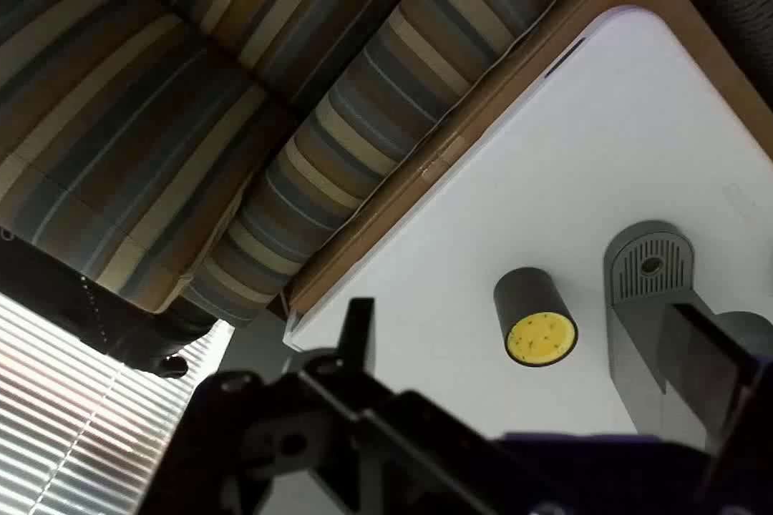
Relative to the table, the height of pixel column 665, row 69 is zero centimetres.
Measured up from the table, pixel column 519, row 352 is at ten centimetres.
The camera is sixty centimetres above the table.
